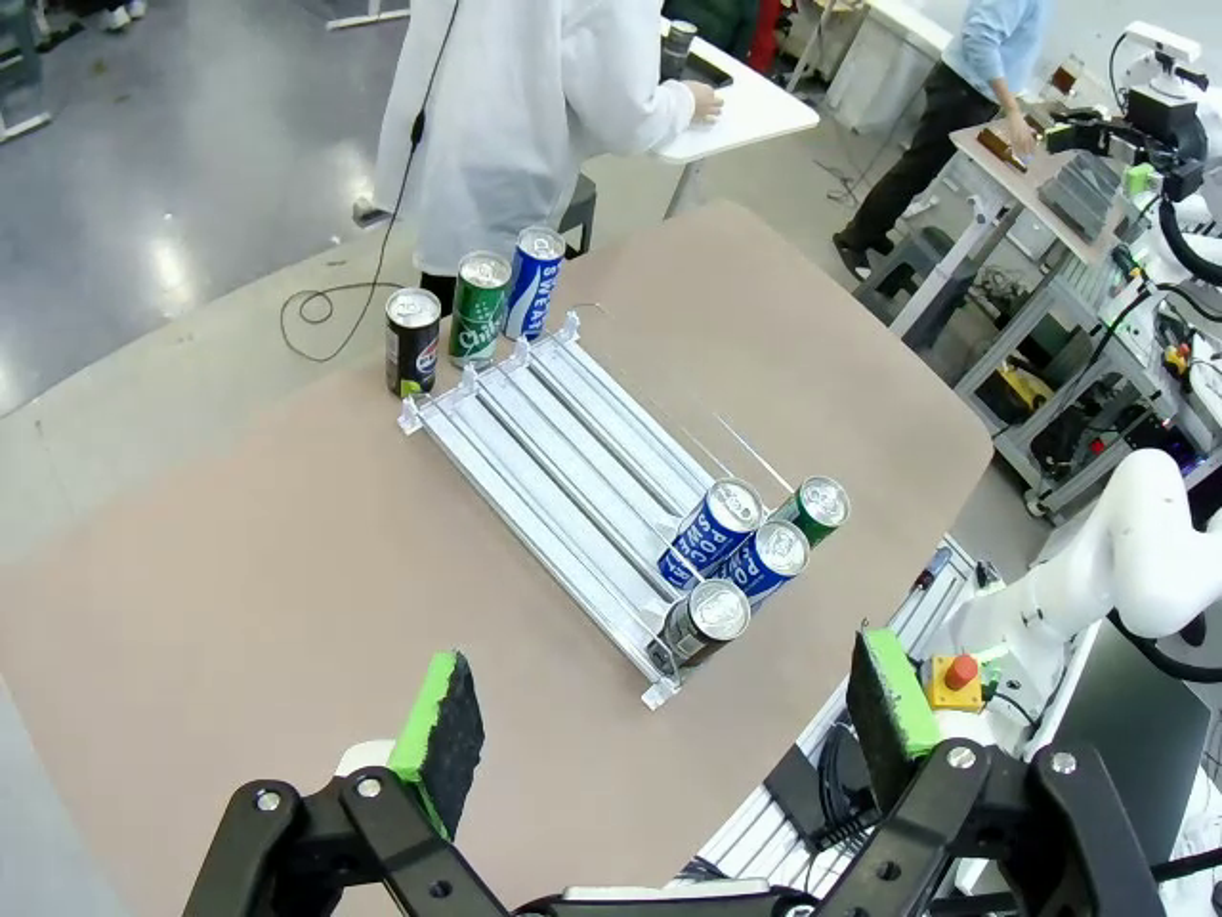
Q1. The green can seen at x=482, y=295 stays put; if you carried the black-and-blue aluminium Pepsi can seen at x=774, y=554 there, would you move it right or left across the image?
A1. left

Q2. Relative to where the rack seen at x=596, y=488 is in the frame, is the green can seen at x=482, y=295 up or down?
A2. up

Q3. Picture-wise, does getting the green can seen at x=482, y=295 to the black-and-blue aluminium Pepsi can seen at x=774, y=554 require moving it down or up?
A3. down

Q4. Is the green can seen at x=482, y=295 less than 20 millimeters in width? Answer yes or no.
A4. no

